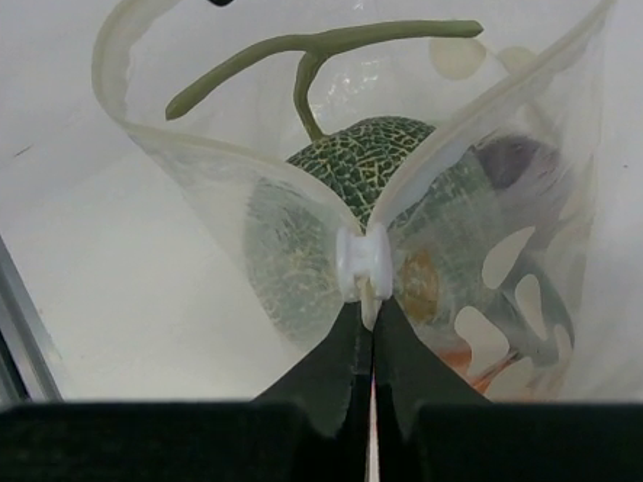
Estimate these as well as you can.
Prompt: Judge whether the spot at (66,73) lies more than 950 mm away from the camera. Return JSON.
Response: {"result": false}

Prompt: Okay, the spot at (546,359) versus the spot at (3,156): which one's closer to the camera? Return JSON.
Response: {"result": "spot at (546,359)"}

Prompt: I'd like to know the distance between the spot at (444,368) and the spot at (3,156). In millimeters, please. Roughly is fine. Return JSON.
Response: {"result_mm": 479}

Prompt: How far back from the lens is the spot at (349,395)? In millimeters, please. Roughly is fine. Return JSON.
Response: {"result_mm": 82}

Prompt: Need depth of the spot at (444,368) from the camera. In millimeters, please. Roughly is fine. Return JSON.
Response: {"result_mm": 92}

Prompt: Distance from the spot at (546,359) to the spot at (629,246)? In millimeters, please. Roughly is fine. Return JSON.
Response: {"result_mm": 94}

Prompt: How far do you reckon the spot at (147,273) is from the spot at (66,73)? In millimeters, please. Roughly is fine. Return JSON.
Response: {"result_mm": 214}

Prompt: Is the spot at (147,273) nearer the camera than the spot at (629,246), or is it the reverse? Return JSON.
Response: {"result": "spot at (629,246)"}

